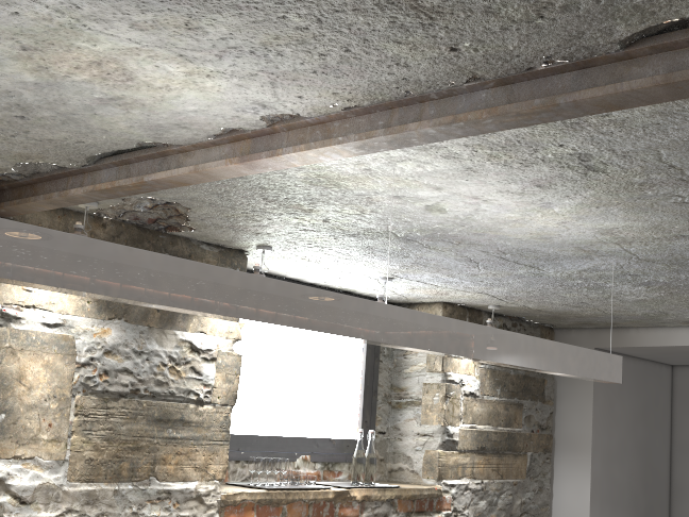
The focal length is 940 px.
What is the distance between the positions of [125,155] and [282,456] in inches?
98.2

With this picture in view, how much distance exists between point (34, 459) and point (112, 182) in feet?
4.01

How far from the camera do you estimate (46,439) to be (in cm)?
353

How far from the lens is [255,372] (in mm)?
4888

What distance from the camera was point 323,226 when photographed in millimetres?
3665

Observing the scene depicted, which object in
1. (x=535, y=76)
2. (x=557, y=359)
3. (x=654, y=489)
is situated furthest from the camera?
(x=654, y=489)

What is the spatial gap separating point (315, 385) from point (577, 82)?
11.5 feet

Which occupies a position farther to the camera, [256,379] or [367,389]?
[367,389]

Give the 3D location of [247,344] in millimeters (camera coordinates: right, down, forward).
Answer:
(-500, 442, 4856)

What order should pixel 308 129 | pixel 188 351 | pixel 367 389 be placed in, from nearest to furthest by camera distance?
pixel 308 129, pixel 188 351, pixel 367 389

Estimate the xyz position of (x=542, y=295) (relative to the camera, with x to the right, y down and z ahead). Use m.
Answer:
(1.07, 0.20, 5.07)

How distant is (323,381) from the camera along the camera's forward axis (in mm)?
5278

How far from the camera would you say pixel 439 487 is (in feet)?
17.6

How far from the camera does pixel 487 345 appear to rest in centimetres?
305

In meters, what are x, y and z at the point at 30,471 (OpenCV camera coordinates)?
(-1.15, 0.78, 3.47)

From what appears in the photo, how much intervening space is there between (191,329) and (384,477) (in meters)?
2.01

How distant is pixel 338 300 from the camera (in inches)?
98.8

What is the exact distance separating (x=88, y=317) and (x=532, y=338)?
1.71 metres

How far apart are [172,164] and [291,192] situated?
1.68 feet

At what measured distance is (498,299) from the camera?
5.33m

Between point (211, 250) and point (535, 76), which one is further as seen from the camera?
point (211, 250)

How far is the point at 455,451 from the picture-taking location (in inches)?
218

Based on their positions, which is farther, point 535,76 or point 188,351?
point 188,351
